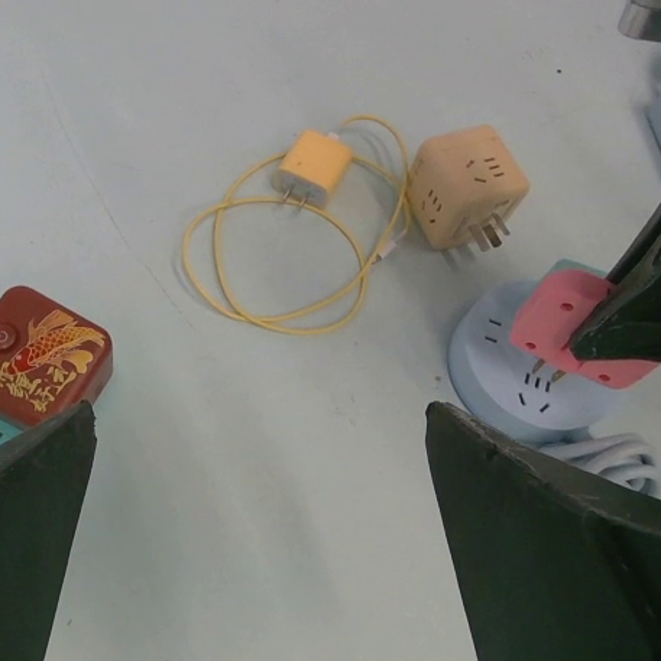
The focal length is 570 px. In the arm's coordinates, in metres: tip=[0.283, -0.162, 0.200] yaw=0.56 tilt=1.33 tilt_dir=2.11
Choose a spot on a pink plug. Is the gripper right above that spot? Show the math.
Pink plug: pixel (567, 295)
Spot straight below the gripper: (242, 524)
Gap right in the picture ≈ 0.148 m
Gap up in the picture ≈ 0.085 m
Picture right, in the arm's axes = (cos(yaw), sin(yaw)) = (cos(0.56), sin(0.56)) = (0.847, 0.531)
Picture up, in the arm's axes = (-sin(yaw), cos(yaw)) = (-0.531, 0.847)
Move = gap right × picture right + gap up × picture up = 0.148 × (0.847, 0.531) + 0.085 × (-0.531, 0.847) = (0.080, 0.151) m
New position = tip + move = (0.283, -0.162) + (0.080, 0.151) = (0.363, -0.011) m
Length of the move = √(0.080² + 0.151²) = 0.171 m
Lined up (within 0.02 m)? 0.171 ≥ 0.02, so no
